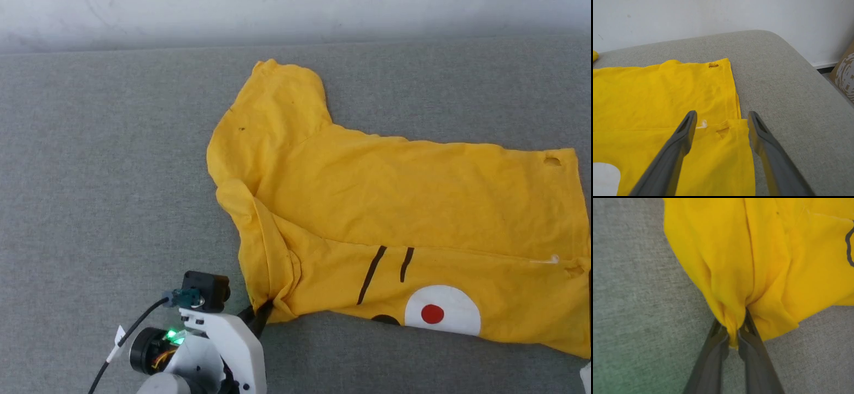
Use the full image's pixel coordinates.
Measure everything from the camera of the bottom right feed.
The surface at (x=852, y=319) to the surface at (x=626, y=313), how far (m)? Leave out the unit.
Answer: 0.174
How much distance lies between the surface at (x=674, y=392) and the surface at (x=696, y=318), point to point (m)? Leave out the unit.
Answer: 0.040
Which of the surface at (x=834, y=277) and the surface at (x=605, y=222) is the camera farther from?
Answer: surface at (x=834, y=277)
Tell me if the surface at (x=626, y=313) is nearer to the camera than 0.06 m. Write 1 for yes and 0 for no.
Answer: 0
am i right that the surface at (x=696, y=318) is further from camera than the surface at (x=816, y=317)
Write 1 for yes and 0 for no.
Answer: 0
